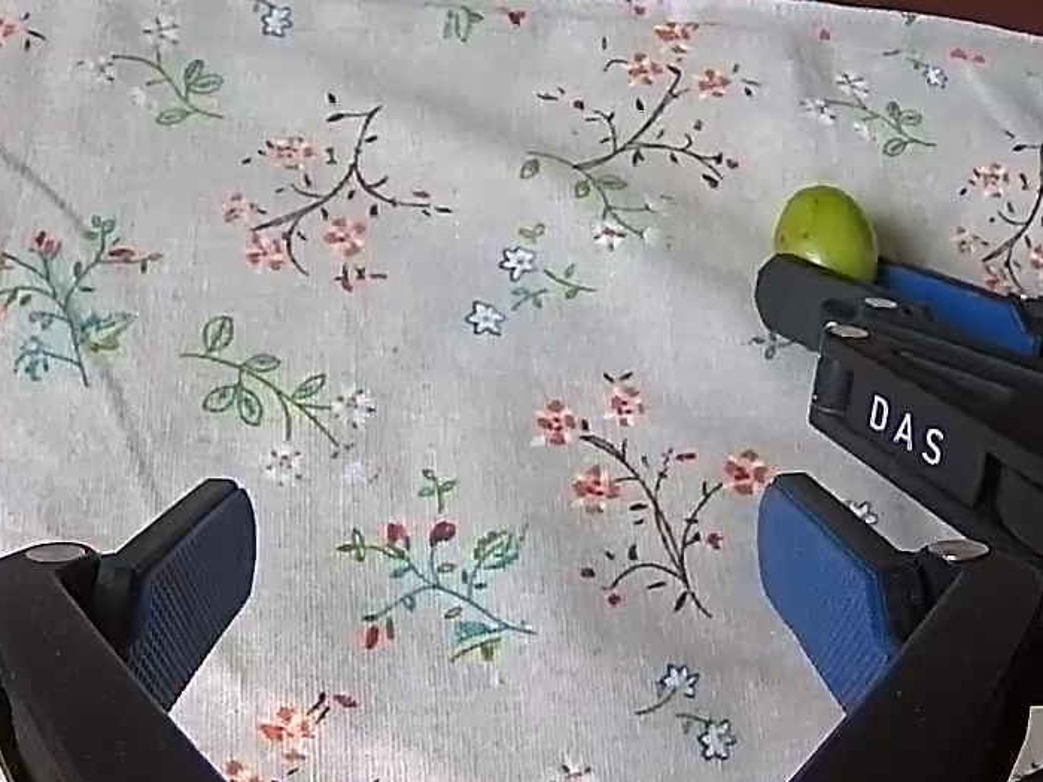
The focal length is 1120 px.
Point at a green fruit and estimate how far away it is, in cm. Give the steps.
Pixel: (826, 227)
Endpoints: (780, 211), (876, 245)
Apparent size = √((876 - 780)² + (245 - 211)²) = 102 px
True size ≈ 2.6 cm
Distance = focal length · true size / apparent size = 1120 · 2.6 / 102 = 28.5 cm
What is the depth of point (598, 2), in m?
0.329
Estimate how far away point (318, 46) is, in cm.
30.2
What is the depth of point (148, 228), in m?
0.264
